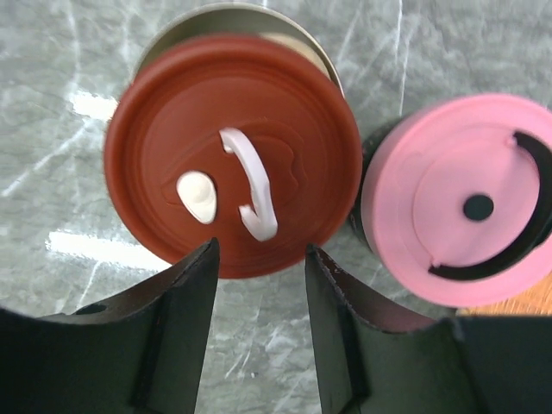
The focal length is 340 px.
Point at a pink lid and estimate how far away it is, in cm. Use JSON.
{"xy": [474, 207], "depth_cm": 18.7}
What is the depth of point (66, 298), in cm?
25.1
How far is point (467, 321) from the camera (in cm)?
3.3
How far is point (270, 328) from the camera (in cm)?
27.1
